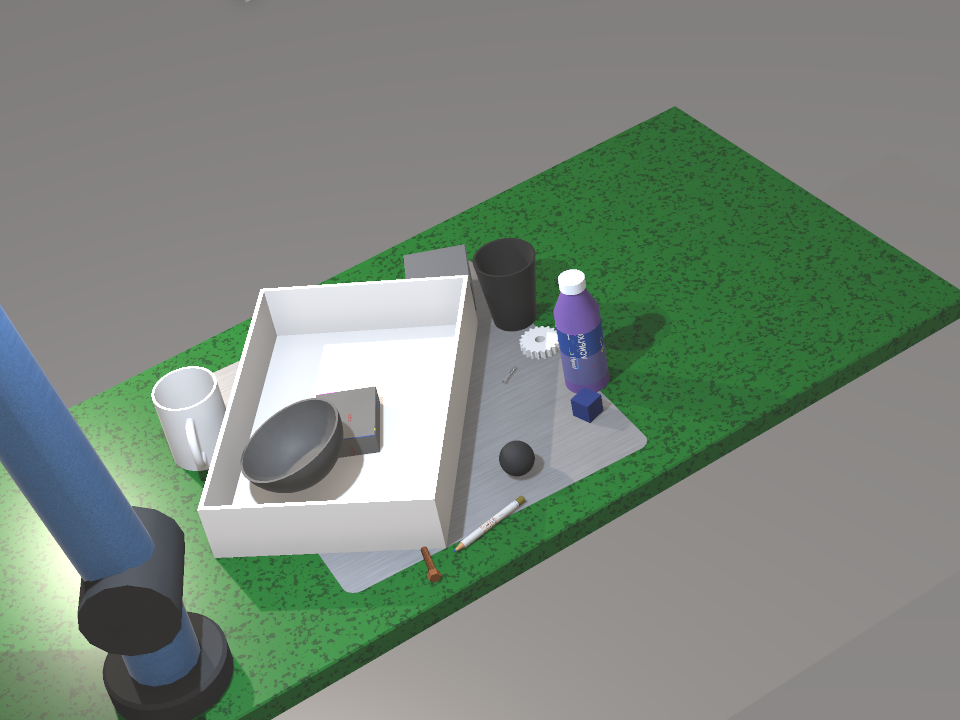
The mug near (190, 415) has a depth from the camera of 2.08 meters.
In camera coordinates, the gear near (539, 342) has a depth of 2.19 meters.
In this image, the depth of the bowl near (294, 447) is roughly 2.09 meters.
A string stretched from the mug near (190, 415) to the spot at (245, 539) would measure 0.17 meters.
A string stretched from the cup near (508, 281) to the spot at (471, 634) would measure 0.85 meters.
